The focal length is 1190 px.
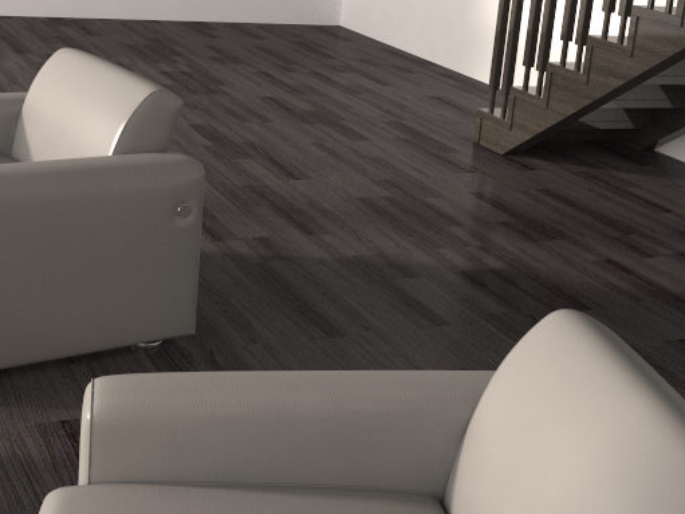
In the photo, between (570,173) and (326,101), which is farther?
(326,101)

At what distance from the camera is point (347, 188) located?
5.09m

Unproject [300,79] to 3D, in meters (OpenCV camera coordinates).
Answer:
(-0.26, -1.10, 7.32)

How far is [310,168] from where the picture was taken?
5.34 metres

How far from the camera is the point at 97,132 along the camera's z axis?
3307 millimetres

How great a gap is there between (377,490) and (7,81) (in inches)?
200

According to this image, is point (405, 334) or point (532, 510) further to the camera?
point (405, 334)

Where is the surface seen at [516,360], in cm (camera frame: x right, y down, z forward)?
(28, 16, 189)

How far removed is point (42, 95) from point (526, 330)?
165 cm

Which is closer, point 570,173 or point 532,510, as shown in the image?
point 532,510

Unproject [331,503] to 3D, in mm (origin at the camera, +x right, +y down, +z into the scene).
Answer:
(-16, 384, 1894)

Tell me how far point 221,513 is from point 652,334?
7.50 ft

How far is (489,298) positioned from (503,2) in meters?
2.35

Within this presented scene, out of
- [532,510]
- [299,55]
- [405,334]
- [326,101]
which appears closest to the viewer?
[532,510]

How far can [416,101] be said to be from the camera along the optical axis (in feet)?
23.0

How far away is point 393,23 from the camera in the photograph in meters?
8.91

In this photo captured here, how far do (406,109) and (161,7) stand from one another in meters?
3.07

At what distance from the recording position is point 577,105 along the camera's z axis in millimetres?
5342

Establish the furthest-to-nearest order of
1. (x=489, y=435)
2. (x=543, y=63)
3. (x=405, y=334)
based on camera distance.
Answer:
(x=543, y=63) > (x=405, y=334) > (x=489, y=435)

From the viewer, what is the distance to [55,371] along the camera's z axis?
318cm

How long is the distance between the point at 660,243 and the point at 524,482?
126 inches

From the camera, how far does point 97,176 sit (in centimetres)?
307

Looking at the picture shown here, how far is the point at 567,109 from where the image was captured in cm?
541
